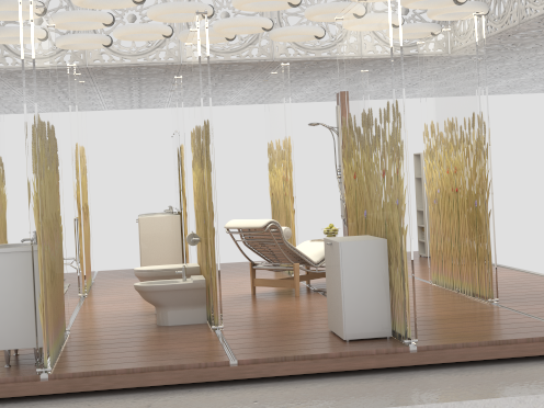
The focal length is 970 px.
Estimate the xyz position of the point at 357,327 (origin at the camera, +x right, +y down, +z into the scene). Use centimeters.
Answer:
(62, 89, 708)

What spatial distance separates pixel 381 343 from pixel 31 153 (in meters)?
2.77

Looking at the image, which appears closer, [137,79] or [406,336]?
[406,336]

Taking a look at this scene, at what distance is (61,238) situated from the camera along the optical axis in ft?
25.7

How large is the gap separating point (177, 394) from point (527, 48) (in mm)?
8478

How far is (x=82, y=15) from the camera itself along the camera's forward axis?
33.8ft

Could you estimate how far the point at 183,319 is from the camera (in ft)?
27.5

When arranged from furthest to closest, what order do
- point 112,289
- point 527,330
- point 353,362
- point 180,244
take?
1. point 180,244
2. point 112,289
3. point 527,330
4. point 353,362

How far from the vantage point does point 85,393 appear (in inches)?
259

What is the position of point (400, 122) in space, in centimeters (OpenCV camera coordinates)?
(90, -57, 681)

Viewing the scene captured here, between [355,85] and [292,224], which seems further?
[292,224]

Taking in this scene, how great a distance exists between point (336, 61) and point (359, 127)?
19.0ft

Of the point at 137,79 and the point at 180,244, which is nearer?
the point at 180,244

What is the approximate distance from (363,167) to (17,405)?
3.20m

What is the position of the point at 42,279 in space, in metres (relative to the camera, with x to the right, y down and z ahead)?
(-1.55, 0.51, 6.58)

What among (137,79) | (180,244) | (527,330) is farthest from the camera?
(137,79)

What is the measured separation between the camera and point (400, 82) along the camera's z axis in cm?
678

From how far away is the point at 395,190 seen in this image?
6.82 meters

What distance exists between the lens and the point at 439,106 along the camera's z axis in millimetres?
9761

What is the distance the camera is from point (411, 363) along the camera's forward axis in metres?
6.71

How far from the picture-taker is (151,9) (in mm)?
10226

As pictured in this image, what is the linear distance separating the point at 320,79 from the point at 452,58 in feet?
21.9

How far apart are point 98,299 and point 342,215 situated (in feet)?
14.7
